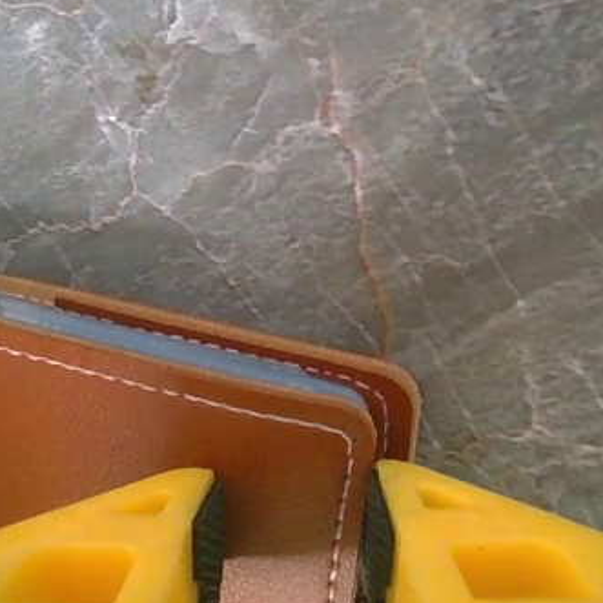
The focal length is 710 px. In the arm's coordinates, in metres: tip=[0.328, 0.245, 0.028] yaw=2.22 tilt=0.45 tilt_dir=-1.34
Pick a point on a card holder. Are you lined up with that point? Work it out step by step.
Card holder: pixel (62, 396)
Spot straight below the gripper: (294, 495)
Error right in the image ≈ -0.032 m
Error up in the image ≈ 0.011 m
Image right, in the arm's axes = (cos(yaw), sin(yaw)) = (cos(2.22), sin(2.22)) = (-0.605, 0.797)
Image up, in the arm's axes = (-sin(yaw), cos(yaw)) = (-0.797, -0.605)
Move = error right * image right + error up * image up = -0.032 * (-0.605, 0.797) + 0.011 * (-0.797, -0.605) = (0.011, -0.032) m
New position = tip + move = (0.328, 0.245) + (0.011, -0.032) = (0.339, 0.213) m
Distance to move = sqrt(0.011^2 + (-0.032)^2) = 0.034 m
Lined up (within 0.02 m)? 0.034 >= 0.02, so no
